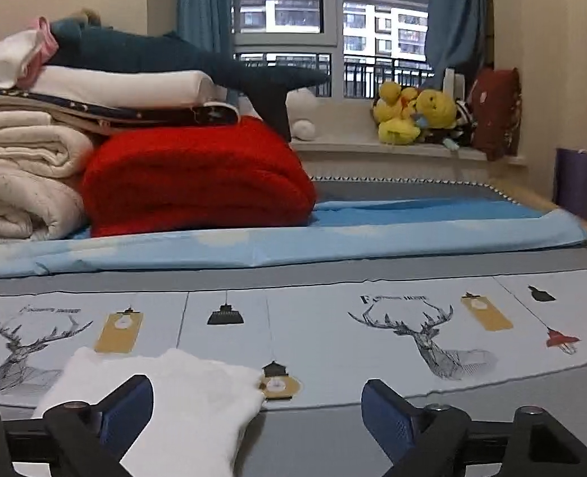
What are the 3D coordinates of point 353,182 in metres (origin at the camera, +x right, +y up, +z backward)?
(0.218, 0.205, -1.522)

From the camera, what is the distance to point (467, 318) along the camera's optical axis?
2.201 feet

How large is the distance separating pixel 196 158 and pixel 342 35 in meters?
1.694

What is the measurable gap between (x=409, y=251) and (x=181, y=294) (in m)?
0.504

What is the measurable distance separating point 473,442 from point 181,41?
126.3 cm

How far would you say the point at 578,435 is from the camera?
39.4cm

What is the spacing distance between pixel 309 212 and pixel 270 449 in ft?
2.496

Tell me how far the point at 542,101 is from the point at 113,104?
1.609 meters

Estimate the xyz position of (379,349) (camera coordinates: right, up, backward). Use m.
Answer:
(0.127, -0.159, -0.589)

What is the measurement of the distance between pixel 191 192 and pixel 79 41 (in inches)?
24.30

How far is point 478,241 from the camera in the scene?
961mm

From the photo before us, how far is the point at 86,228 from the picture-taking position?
105.7 centimetres

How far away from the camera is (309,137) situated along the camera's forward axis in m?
1.555

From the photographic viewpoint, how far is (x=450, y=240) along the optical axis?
96.3 centimetres

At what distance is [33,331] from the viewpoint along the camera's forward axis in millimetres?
597

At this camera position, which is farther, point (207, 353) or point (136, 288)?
point (136, 288)

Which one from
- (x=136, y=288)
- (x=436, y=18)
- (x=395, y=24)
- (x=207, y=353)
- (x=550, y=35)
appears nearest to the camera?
(x=207, y=353)

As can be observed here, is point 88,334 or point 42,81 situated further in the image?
point 42,81

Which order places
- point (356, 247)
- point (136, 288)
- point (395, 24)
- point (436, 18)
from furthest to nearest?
point (395, 24) > point (436, 18) > point (356, 247) > point (136, 288)

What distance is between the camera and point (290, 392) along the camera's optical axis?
0.498m

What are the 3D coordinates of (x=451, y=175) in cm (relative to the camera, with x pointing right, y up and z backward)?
(64.3, 26.8, -161.9)

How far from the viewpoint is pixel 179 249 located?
2.956 feet
